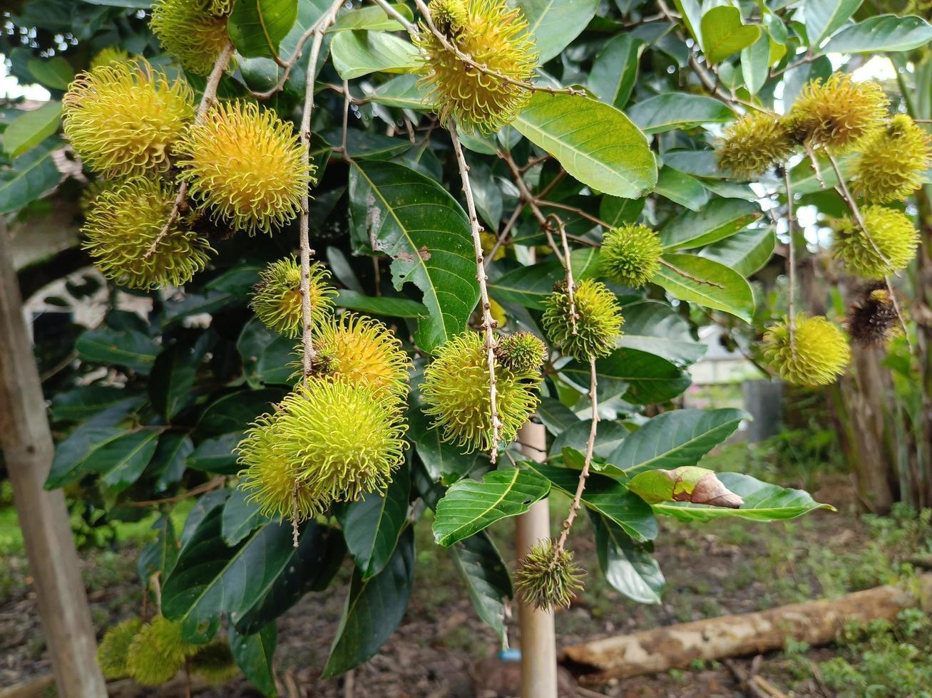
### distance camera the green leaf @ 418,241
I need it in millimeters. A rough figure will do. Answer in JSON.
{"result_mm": 430}

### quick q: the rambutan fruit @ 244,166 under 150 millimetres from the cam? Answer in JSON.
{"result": false}

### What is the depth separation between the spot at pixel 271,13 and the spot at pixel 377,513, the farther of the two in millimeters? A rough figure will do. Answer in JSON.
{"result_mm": 84}

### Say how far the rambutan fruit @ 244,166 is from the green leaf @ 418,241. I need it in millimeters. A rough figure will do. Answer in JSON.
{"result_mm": 108}

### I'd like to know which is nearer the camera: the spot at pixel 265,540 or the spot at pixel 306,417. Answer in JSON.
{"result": "spot at pixel 306,417"}

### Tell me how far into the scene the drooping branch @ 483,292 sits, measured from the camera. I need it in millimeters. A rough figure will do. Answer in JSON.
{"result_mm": 341}

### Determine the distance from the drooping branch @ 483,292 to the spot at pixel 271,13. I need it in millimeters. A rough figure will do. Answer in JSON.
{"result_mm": 167}

